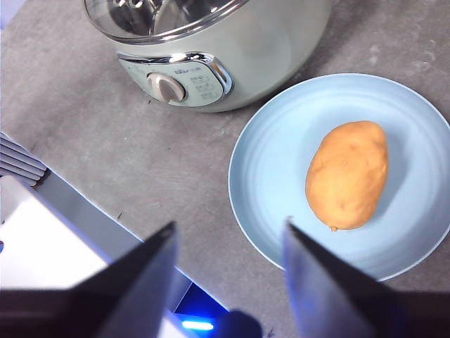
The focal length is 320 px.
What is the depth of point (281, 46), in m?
0.30
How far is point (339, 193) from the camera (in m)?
0.24
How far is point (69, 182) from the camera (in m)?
0.44
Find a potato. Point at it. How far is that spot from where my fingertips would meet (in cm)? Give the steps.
Where the fingertips would meet: at (230, 229), depth: about 13.4 cm
Potato: at (346, 174), depth: about 24.4 cm
Forward = object depth - fingertip depth = 24.4 - 13.4 = 11.0 cm
Right of the fingertips: about 9.0 cm
Down from the fingertips: about -2.1 cm
Straight-line distance = sqrt(forward^2 + right^2 + down^2) = sqrt(11.0^2 + 9.0^2 + (-2.1)^2) = 14.4 cm
